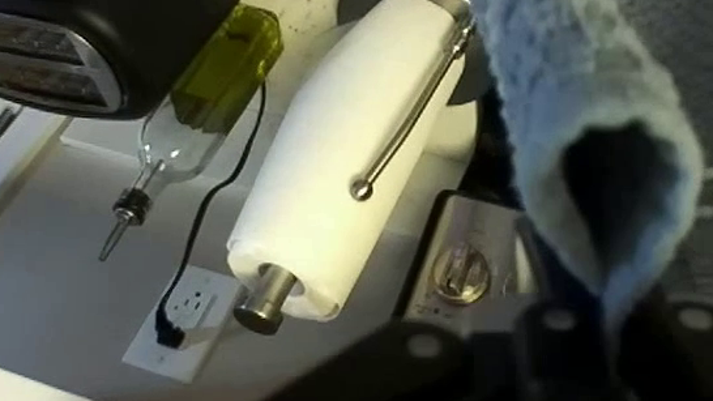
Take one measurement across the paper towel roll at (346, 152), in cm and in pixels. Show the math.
Real size ~ 11.5 cm
Opposite edges: (283, 121), (405, 182)
Size in pixels = sqrt((405 - 283)**2 + (182 - 121)**2) = 136 px
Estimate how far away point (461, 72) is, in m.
0.899
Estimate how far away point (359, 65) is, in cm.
81.9
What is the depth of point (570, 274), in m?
0.141
